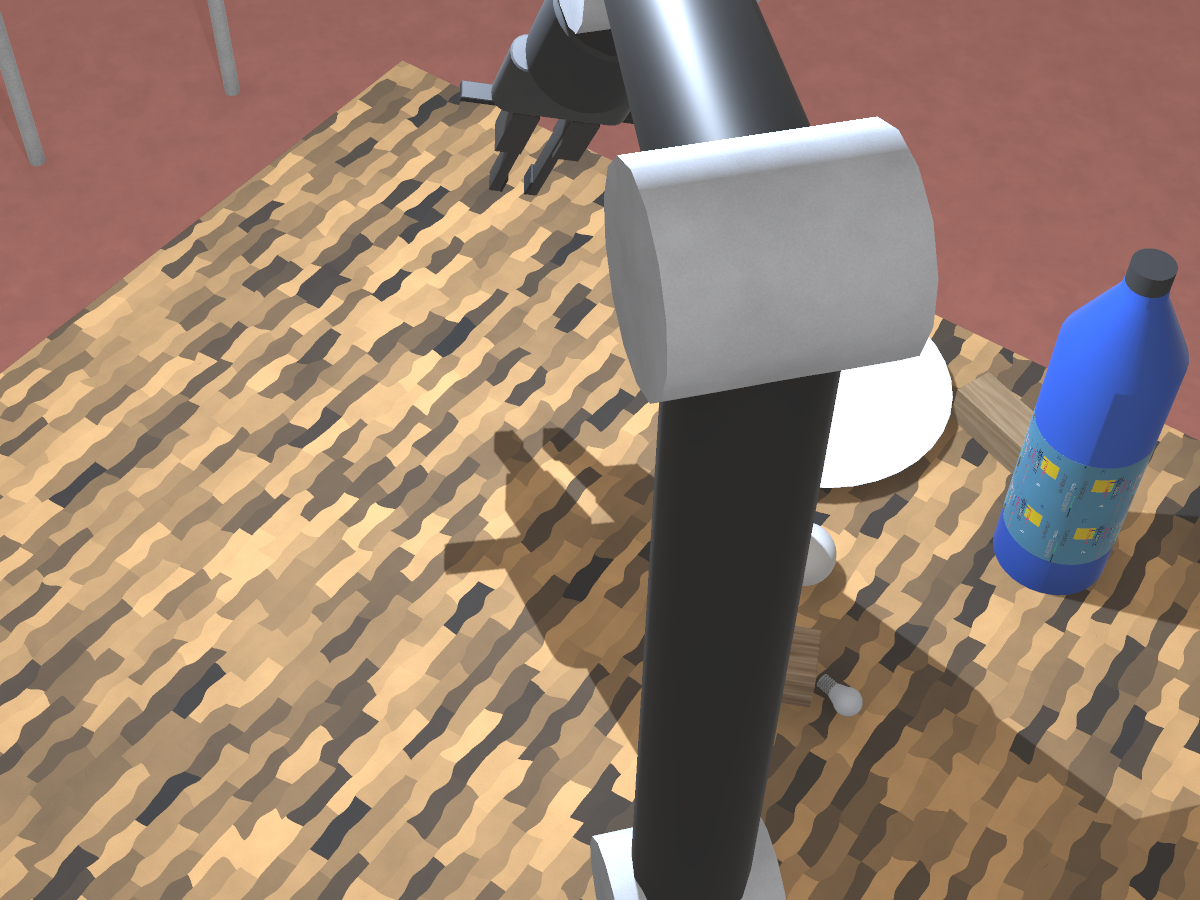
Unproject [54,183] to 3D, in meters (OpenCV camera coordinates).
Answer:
(-0.966, -0.472, 2.995)

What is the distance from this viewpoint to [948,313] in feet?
9.267

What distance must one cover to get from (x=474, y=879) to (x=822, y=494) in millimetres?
429

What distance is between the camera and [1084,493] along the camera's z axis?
1213 millimetres

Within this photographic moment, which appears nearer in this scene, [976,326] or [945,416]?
[945,416]

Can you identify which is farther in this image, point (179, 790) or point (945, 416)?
point (945, 416)

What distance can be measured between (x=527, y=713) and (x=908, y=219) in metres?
0.738

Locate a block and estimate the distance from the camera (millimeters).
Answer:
(993, 418), 1377 millimeters

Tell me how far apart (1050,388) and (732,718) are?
1.668 ft

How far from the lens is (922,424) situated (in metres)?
1.399

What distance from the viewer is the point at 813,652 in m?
1.222

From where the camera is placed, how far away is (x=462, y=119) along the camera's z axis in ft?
5.458

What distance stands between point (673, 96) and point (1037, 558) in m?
0.735

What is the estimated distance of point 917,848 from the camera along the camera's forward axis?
117.0 cm

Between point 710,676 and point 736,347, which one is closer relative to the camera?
point 736,347

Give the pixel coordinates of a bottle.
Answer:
[1093,431]

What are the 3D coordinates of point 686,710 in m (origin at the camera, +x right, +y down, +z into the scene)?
(0.040, 0.119, 0.774)

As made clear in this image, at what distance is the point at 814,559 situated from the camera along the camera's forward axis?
127.6 centimetres

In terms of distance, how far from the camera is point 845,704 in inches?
48.10
